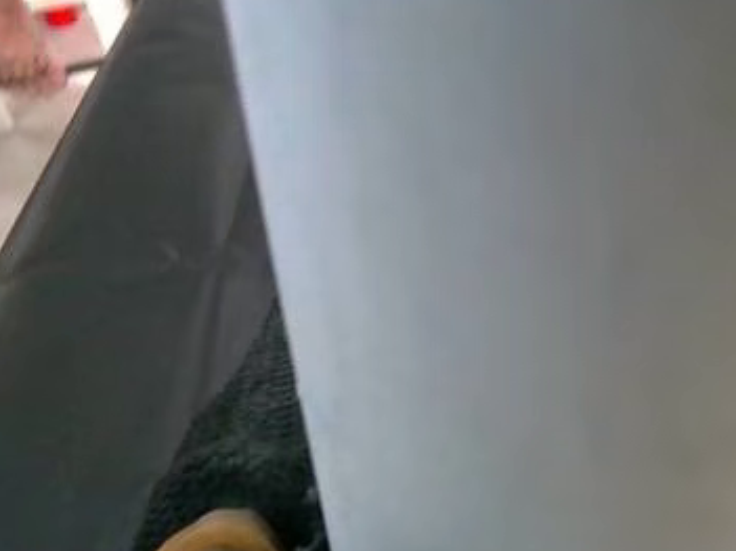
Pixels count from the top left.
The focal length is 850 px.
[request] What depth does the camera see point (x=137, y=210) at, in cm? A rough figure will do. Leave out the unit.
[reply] 30
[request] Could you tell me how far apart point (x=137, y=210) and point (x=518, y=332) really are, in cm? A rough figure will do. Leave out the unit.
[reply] 26
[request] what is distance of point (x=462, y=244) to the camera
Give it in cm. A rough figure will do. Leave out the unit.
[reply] 5
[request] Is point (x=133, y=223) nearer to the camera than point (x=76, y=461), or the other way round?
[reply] point (x=76, y=461)
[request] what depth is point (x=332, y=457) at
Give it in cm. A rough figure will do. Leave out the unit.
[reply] 7
